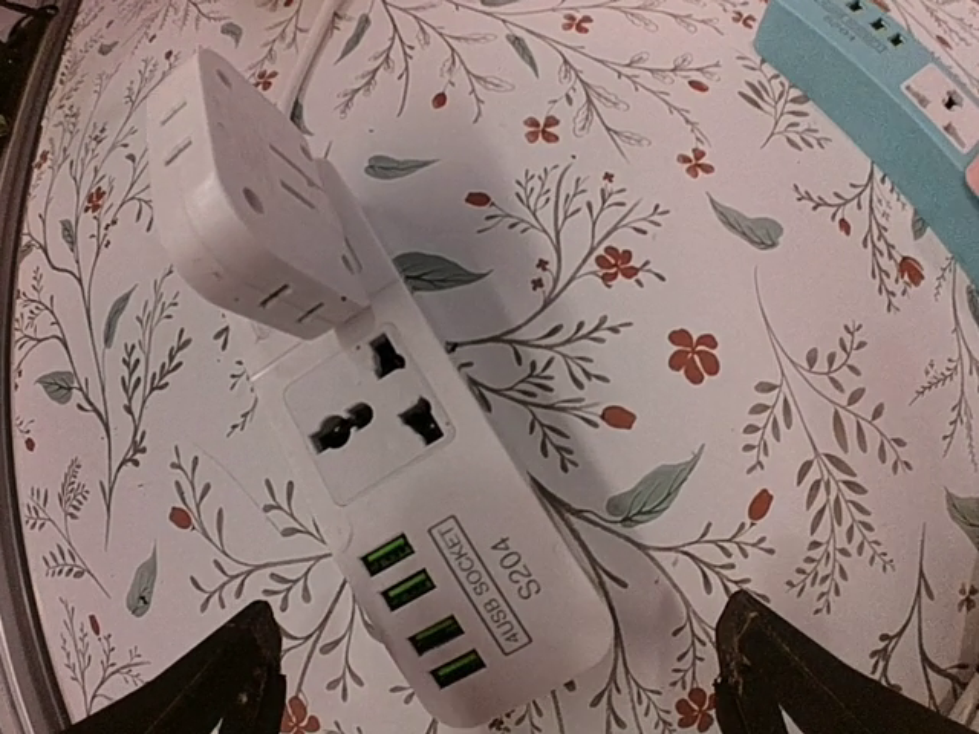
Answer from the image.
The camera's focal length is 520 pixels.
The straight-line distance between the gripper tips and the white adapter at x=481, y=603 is 1.4 centimetres.
